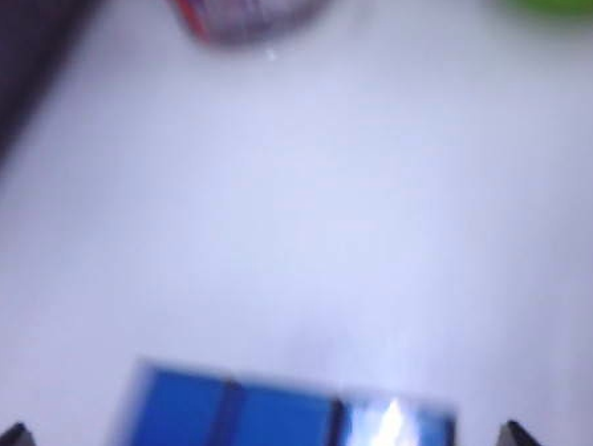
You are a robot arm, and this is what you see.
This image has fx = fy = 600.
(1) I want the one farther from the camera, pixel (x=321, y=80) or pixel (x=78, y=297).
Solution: Pixel (x=321, y=80)
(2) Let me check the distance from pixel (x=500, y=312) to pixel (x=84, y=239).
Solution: 5.5 inches
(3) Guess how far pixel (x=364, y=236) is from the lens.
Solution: 7.5 inches
